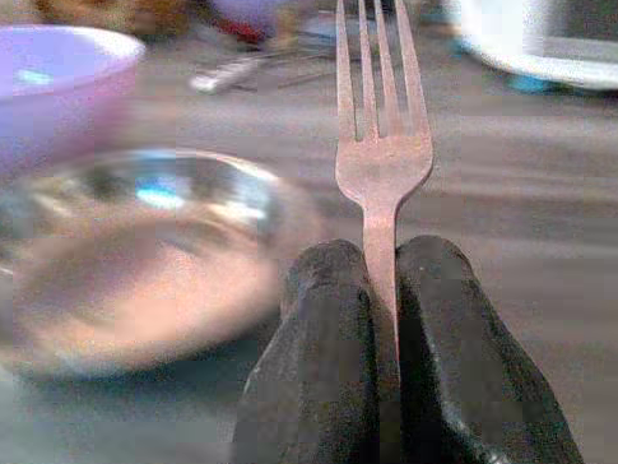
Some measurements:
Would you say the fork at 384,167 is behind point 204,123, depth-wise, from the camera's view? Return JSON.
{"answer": false}
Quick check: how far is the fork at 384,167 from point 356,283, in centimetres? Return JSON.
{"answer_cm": 4.2}
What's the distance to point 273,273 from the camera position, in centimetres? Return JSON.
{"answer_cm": 22.1}
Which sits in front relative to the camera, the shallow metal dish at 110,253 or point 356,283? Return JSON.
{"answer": "point 356,283"}
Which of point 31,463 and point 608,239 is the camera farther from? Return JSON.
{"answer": "point 608,239"}
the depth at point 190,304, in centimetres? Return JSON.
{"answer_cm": 21.0}
